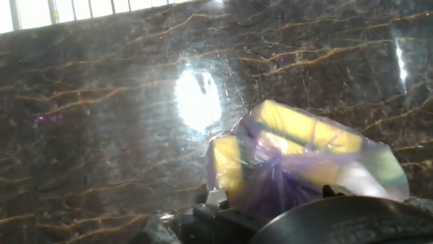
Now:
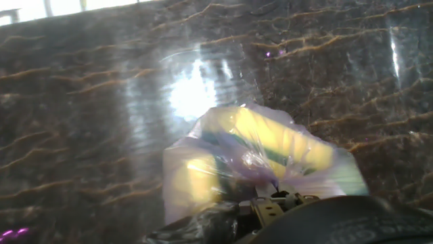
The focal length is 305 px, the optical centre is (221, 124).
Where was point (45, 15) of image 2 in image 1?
[12, 28]
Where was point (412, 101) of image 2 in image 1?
[422, 123]
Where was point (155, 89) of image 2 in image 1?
[130, 110]
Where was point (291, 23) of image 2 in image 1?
[283, 35]
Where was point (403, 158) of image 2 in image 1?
[415, 188]
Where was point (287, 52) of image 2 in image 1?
[278, 68]
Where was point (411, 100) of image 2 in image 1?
[421, 122]
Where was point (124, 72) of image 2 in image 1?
[95, 91]
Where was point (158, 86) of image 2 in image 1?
[134, 107]
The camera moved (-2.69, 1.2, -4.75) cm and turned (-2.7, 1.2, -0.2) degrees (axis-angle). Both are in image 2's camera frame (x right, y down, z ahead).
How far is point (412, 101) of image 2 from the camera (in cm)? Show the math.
In image 1: (422, 123)
Lens distortion: small
Corrected for the turn = (422, 123) rotated by (2.7, -1.2, 0.2) degrees = (413, 109)
Disparity in y = 109 - 101 = 8 px, too small to triangulate
Estimated depth: about 41.7 cm
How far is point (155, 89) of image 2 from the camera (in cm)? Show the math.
In image 1: (130, 110)
Lens distortion: small
Corrected for the turn = (130, 110) rotated by (2.7, -1.2, 0.2) degrees = (123, 95)
Disparity in x = 123 - 155 = -32 px
Pixels from centre = 123 - 221 = -98 px
Depth = (focal length * move right - pixels from centre * move ahead) / disparity = (305 * (-2.69) - (-98) * (-4.75)) / (-32) = (-820.45 - 465.5) / (-32) = -1285.95 / (-32) = 40.2 cm
